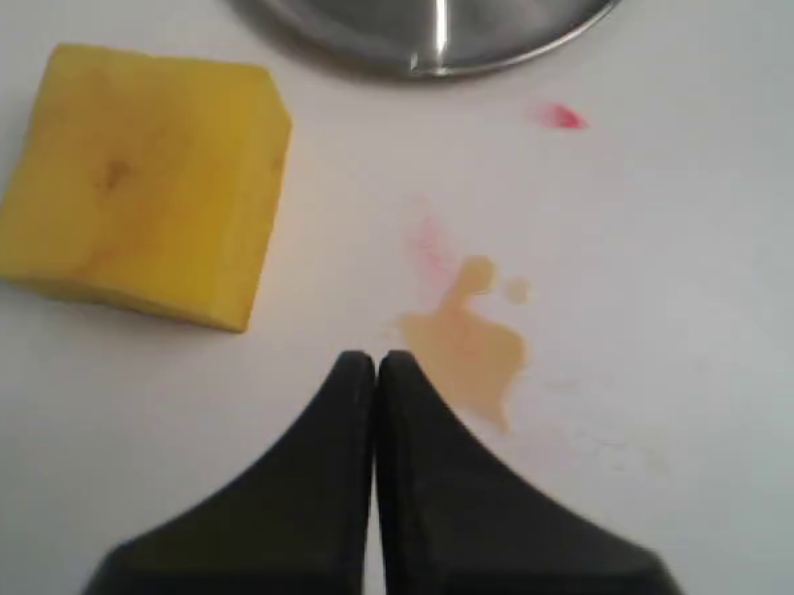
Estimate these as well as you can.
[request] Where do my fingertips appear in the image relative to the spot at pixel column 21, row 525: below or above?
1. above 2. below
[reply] 1
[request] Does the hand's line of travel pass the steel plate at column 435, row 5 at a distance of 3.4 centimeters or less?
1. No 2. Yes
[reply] 1
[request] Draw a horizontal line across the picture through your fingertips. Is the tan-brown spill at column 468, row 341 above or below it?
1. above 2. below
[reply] 1
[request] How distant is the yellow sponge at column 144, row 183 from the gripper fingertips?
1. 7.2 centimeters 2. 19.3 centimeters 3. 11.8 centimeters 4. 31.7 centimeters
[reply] 2
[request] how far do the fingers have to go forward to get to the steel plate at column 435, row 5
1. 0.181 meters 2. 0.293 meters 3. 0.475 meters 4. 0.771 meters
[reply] 2
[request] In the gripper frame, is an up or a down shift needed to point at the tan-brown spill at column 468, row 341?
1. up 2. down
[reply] 2
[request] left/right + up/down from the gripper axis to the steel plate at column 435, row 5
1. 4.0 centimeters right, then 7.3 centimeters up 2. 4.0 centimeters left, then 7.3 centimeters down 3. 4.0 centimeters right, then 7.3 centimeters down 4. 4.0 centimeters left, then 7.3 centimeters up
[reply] 1
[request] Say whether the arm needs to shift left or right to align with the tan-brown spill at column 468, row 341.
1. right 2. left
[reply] 1
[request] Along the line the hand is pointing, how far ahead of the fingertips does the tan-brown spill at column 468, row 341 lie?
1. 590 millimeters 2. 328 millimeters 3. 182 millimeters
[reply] 3
